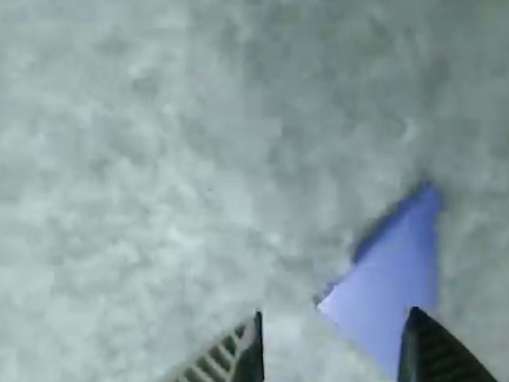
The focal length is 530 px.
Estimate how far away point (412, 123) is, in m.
0.13
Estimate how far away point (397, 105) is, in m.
0.13
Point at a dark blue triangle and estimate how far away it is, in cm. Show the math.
Pixel: (390, 275)
Edge pixels: (359, 243), (436, 299)
Apparent span = sqrt((436 - 359)^2 + (299 - 243)^2) = 95 px
True span: about 2.7 cm
Depth = focal length * true span / apparent span = 530 * 2.7 / 95 = 15.1 cm
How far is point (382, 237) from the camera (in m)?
0.14
